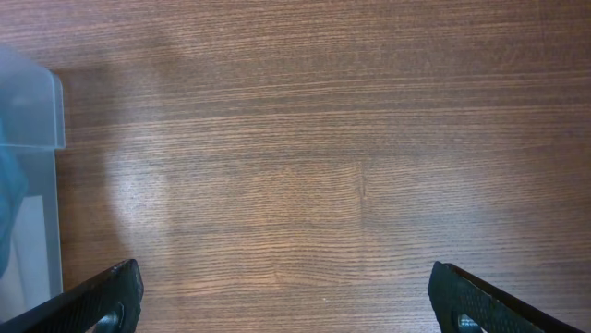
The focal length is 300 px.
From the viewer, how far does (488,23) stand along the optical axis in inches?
10.26

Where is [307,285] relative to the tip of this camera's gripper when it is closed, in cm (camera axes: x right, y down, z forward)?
(1.2, 6.6, 15.7)

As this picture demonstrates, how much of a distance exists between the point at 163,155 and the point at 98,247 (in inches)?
3.81

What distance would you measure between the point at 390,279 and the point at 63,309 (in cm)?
23.9

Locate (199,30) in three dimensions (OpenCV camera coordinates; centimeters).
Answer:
(-8.3, -11.9, 26.4)

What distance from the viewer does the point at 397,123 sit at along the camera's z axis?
25.8 cm

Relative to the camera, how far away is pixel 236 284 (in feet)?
0.829

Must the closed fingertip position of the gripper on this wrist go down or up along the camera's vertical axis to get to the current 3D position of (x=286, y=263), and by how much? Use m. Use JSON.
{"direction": "down", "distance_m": 0.048}

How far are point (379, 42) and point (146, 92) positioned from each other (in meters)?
0.210

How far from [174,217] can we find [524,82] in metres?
0.325

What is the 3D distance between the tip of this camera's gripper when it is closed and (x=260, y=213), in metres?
0.163

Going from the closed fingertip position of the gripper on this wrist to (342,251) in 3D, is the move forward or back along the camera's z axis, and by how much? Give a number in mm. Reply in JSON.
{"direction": "forward", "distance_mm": 158}

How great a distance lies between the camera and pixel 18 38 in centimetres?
26.6

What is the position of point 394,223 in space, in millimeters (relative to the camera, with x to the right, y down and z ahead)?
(86, 49, 253)

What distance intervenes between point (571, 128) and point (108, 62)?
1.338 feet

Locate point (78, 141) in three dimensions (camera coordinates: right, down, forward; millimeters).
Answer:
(-189, -21, 261)

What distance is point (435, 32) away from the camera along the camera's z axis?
26.1 cm

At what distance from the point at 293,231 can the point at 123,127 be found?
0.174m

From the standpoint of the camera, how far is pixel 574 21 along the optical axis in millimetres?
260

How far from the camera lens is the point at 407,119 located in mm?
258

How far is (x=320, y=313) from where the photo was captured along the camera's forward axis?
250 millimetres

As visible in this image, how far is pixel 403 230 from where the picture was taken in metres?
0.253
